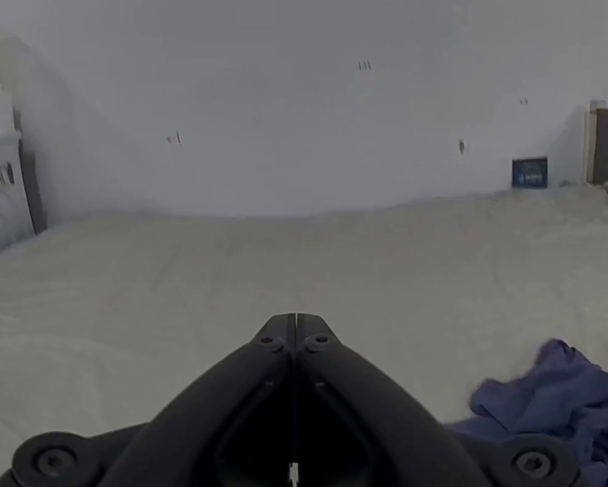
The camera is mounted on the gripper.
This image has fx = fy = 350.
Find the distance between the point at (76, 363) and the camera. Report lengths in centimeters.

The point at (76, 363) sits about 43.8 cm away.

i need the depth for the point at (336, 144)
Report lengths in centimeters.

108.2 cm or so.

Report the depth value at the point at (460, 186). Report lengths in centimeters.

Close to 115.1 cm.

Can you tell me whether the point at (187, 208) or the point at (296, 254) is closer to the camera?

Should be the point at (296, 254).

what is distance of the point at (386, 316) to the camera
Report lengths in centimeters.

Looks like 56.1 cm.

